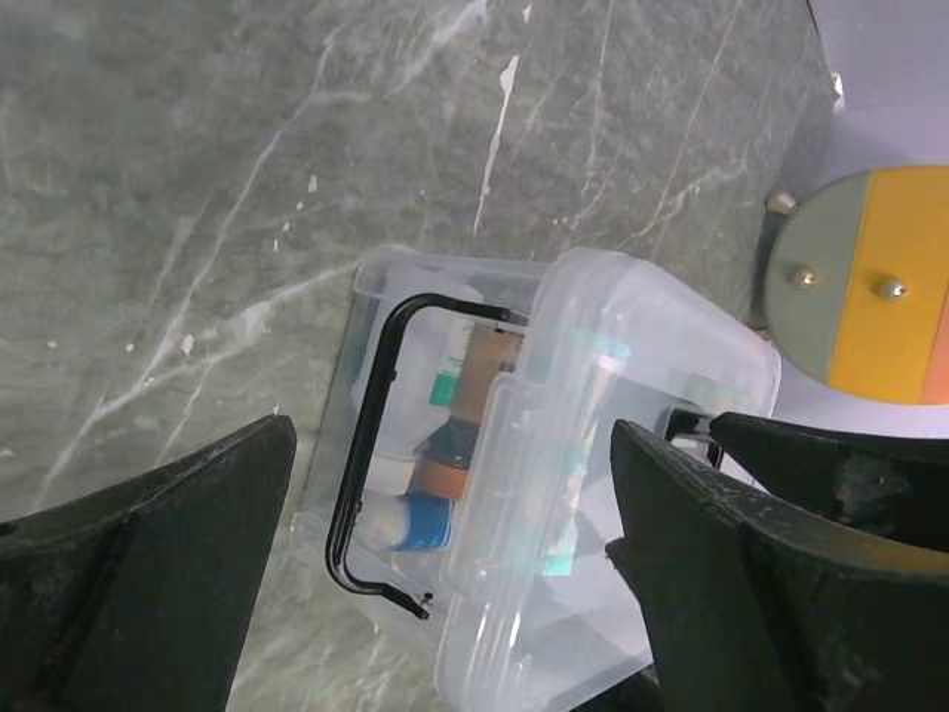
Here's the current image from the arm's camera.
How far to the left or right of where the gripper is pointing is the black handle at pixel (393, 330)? 1 inch to the left
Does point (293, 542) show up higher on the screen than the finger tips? no
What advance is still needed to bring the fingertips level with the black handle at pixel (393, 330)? 2 inches
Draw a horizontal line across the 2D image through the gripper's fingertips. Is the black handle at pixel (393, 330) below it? no
